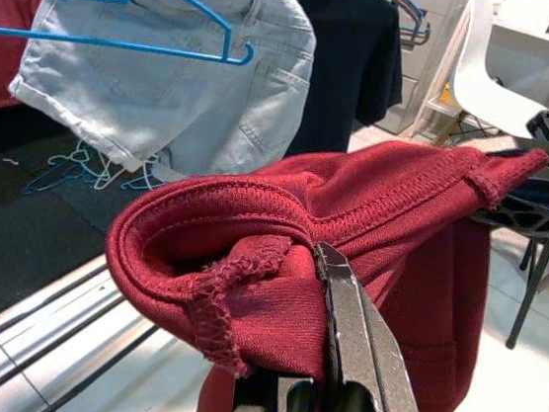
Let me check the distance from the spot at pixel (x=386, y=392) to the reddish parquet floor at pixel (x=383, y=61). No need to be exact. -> I don't see the reddish parquet floor anywhere in the frame.
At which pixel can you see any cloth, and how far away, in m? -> (x=260, y=258), 0.08 m
